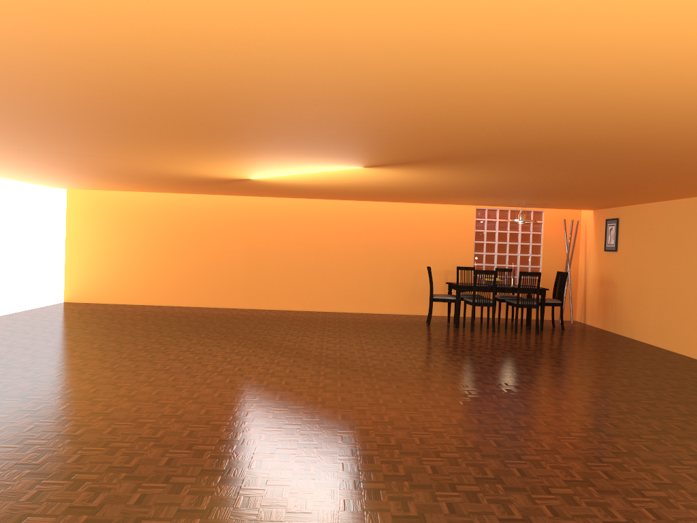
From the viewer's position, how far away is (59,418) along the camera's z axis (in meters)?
3.46

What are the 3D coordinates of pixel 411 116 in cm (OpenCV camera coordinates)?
(32, -73, 303)

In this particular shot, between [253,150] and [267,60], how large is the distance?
88.1 inches

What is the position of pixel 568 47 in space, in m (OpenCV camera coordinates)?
(0.70, -0.68, 1.92)

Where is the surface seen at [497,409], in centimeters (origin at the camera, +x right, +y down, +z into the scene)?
(99, 99, 403)

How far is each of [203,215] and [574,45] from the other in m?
7.99

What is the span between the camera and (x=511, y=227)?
9458 mm

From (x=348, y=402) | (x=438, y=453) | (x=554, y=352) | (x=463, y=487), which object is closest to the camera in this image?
(x=463, y=487)

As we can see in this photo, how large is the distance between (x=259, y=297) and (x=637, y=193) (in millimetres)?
5522

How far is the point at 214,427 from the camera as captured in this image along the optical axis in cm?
341

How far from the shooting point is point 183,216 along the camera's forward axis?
367 inches

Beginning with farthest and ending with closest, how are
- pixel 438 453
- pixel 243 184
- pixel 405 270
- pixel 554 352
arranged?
pixel 405 270, pixel 243 184, pixel 554 352, pixel 438 453

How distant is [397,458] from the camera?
9.91 ft

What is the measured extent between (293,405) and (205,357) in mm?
1730

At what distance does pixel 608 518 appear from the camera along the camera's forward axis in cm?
243

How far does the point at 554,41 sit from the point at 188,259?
8.12 metres

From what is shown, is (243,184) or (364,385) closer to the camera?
(364,385)

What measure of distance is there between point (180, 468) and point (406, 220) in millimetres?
7004

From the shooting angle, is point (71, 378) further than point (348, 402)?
Yes

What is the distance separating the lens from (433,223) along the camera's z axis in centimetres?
941

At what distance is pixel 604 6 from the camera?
1.59 metres

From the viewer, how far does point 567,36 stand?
182cm

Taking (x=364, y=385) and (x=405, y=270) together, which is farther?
(x=405, y=270)
